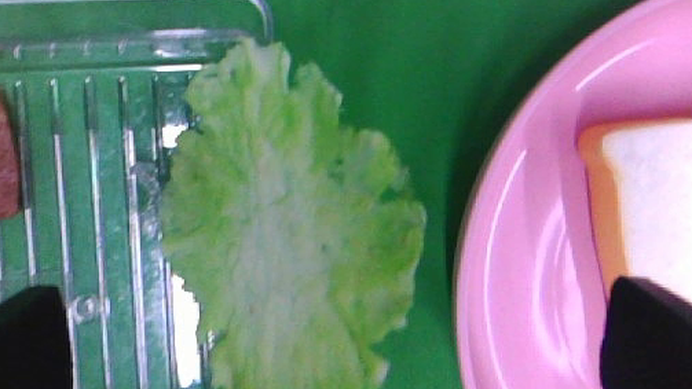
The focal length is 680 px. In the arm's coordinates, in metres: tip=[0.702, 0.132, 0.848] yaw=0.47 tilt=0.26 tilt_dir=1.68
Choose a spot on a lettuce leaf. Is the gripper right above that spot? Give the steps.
Lettuce leaf: pixel (293, 219)
Spot straight below the gripper: (316, 266)
Error right in the picture ≈ -0.005 m
Error up in the picture ≈ 0.008 m
Picture right, in the arm's axes = (cos(yaw), sin(yaw)) = (cos(0.47), sin(0.47)) = (0.892, 0.453)
Picture up, in the arm's axes = (-sin(yaw), cos(yaw)) = (-0.453, 0.892)
Move = error right × picture right + error up × picture up = -0.005 × (0.892, 0.453) + 0.008 × (-0.453, 0.892) = (-0.008, 0.005) m
New position = tip + move = (0.702, 0.132) + (-0.008, 0.005) = (0.694, 0.137) m
Length of the move = √((-0.008)² + 0.005²) = 0.009 m
Lined up (within 0.02 m)? 0.009 < 0.02, so yes
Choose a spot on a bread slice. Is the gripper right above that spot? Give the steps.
Bread slice: pixel (683, 187)
Spot straight below the gripper: (316, 266)
Error right in the picture ≈ 0.121 m
Error up in the picture ≈ 0.010 m
Picture right, in the arm's axes = (cos(yaw), sin(yaw)) = (cos(0.47), sin(0.47)) = (0.892, 0.453)
Picture up, in the arm's axes = (-sin(yaw), cos(yaw)) = (-0.453, 0.892)
Move = error right × picture right + error up × picture up = 0.121 × (0.892, 0.453) + 0.010 × (-0.453, 0.892) = (0.103, 0.064) m
New position = tip + move = (0.702, 0.132) + (0.103, 0.064) = (0.805, 0.196) m
Length of the move = √(0.103² + 0.064²) = 0.121 m
Lined up (within 0.02 m)? 0.121 ≥ 0.02, so no
